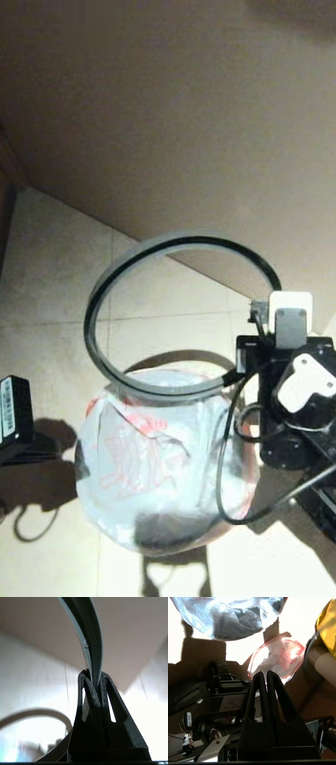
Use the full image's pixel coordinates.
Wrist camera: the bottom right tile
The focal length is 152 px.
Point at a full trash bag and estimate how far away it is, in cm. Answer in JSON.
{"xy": [279, 657], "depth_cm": 80.6}
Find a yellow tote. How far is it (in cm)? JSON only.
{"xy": [335, 627], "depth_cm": 79.6}
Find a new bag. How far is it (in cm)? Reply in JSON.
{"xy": [207, 613], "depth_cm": 32.7}
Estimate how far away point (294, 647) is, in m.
0.760
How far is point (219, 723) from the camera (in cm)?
63.6
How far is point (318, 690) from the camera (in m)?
1.201
